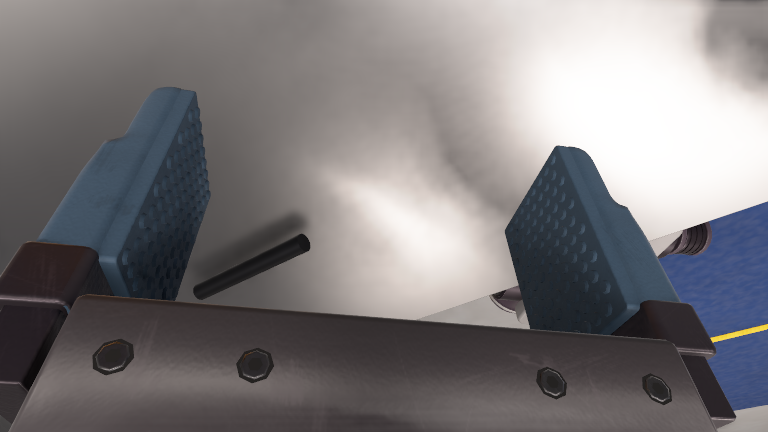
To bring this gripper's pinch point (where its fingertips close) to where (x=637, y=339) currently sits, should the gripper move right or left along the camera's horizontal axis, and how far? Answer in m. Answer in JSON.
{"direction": "right", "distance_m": 0.046}

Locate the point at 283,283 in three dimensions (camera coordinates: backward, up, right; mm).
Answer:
(-546, -82, -123)

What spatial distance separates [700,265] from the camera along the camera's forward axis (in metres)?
1.998

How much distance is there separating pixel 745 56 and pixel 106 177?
0.421 m

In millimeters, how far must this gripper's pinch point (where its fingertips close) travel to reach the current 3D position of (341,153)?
270

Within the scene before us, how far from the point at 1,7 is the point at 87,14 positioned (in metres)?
0.054

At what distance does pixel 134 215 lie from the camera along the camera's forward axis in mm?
81

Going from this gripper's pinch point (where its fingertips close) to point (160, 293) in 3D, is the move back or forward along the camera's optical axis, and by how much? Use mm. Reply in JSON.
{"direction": "back", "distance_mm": 31}

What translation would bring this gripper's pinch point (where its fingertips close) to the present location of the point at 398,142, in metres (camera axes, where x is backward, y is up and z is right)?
(-0.256, 0.051, 0.015)

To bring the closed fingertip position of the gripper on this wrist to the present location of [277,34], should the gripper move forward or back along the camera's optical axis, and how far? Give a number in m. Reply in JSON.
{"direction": "forward", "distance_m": 0.183}

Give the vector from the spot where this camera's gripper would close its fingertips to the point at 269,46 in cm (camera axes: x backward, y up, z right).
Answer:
(-19.0, 10.8, -7.9)

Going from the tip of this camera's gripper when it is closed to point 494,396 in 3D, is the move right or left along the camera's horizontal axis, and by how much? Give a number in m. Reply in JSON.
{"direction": "right", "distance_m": 0.018}

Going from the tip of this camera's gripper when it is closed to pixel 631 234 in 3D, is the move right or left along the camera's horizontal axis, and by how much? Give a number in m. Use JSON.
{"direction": "right", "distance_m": 0.060}

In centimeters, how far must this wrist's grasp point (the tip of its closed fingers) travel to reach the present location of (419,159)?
27.6

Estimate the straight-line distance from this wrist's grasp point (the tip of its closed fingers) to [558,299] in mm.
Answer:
61

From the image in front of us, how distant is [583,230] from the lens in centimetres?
10.7

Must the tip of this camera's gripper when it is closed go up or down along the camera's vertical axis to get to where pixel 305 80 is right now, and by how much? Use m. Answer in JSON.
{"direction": "up", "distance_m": 0.090}

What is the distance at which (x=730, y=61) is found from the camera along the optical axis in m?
0.336

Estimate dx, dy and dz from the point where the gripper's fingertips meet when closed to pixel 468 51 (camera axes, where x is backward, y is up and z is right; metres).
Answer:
(-0.195, 0.107, 0.064)

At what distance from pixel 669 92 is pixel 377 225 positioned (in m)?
0.281
